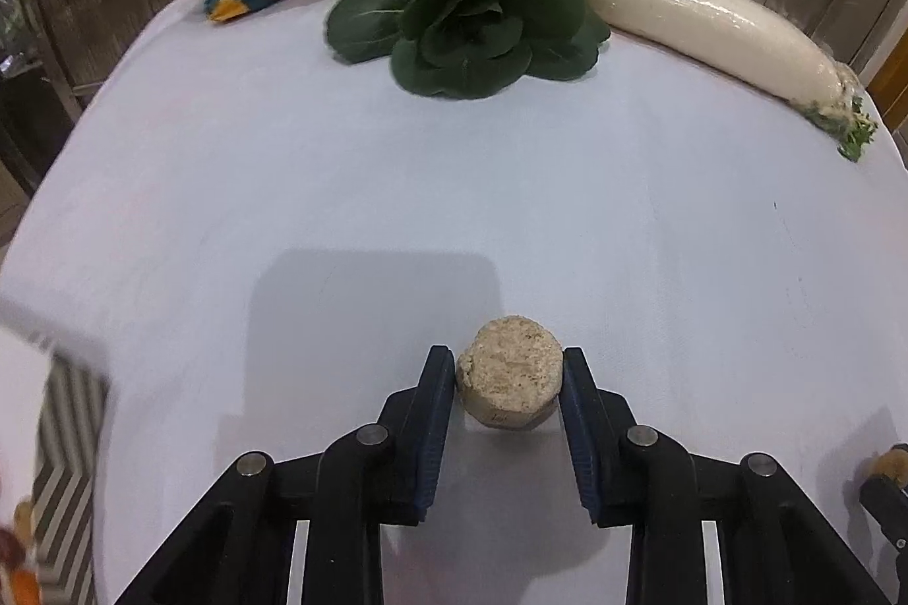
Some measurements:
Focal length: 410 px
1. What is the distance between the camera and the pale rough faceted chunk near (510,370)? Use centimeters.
10.9 centimeters.
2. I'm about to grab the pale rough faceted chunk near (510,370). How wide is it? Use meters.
0.029 meters.
